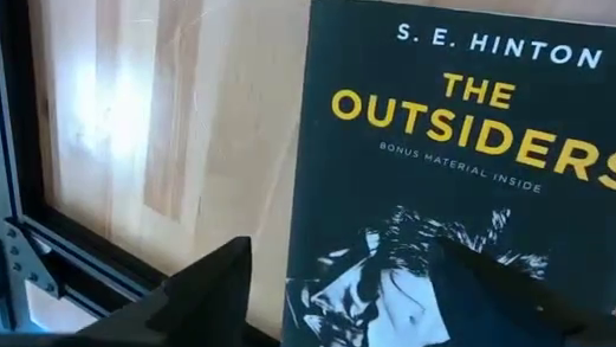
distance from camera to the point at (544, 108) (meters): 0.14
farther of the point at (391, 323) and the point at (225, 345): point at (391, 323)
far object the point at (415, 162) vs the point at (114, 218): point at (114, 218)
